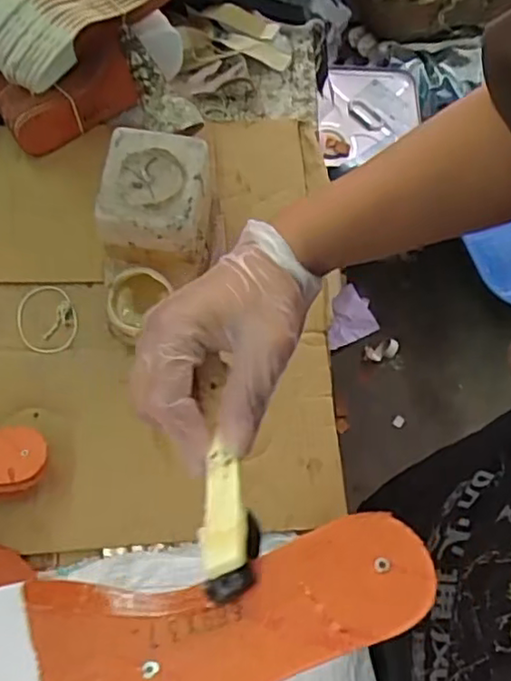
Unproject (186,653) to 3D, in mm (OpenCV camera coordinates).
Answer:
(-29, 130, 266)

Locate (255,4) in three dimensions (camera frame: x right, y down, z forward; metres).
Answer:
(0.000, -0.468, 0.905)

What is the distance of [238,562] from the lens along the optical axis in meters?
0.268

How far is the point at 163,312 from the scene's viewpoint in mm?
329

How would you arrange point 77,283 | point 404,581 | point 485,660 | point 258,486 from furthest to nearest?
point 77,283 → point 258,486 → point 485,660 → point 404,581

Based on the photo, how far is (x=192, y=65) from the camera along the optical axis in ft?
2.916

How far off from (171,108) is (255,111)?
0.151m

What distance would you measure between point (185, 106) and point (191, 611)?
2.059ft

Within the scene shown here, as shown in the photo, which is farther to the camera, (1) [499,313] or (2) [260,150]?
(1) [499,313]

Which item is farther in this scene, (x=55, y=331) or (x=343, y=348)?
(x=343, y=348)

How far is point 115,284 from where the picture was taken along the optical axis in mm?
700

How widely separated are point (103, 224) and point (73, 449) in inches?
9.35

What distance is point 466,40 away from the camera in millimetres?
1502

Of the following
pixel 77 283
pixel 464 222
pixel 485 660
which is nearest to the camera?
pixel 485 660

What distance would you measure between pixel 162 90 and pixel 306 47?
25.0 centimetres

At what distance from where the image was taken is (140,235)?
670 millimetres

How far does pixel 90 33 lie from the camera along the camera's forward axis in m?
0.750

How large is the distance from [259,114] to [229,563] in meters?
0.716

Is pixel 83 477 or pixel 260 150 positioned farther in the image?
pixel 260 150

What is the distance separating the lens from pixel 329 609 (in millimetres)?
272

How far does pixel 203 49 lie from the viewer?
0.888 m

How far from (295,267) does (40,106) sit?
0.554 m

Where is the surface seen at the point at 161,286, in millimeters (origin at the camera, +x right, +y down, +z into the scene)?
(-100, -58, 697)
